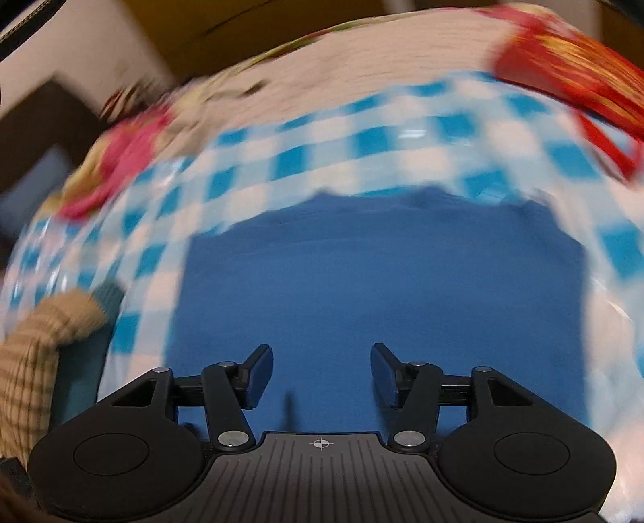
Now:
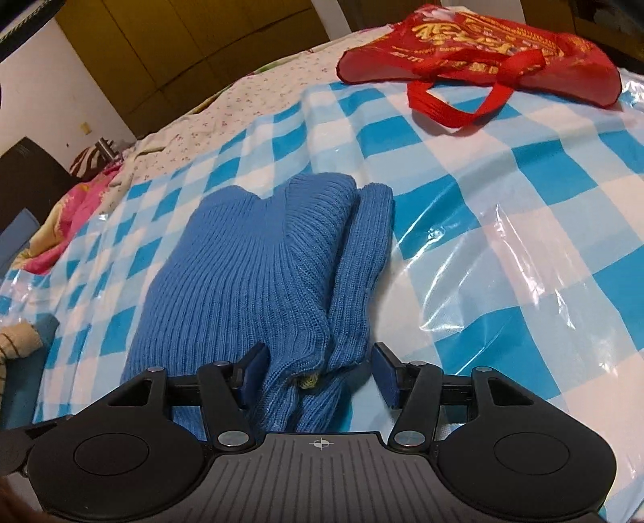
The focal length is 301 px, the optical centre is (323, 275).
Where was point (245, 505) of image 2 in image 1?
on the gripper
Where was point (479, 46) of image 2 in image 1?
[608, 83]
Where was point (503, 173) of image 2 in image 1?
out of view
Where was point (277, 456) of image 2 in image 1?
on the gripper
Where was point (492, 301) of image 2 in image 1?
out of view
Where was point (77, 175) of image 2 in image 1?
[113, 116]
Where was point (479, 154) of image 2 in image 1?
[641, 209]
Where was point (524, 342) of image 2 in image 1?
out of view
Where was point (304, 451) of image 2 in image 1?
on the gripper
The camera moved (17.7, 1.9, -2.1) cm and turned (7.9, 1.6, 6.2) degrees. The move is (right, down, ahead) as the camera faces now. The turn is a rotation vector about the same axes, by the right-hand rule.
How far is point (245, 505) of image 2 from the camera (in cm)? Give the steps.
Same point in image 1: it moves with the camera, so can't triangulate
Estimated depth ≈ 3.9 cm
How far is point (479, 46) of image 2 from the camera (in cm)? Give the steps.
Same point in image 1: (608, 83)
Lens distortion: too large to triangulate
Estimated depth ≈ 29.7 cm
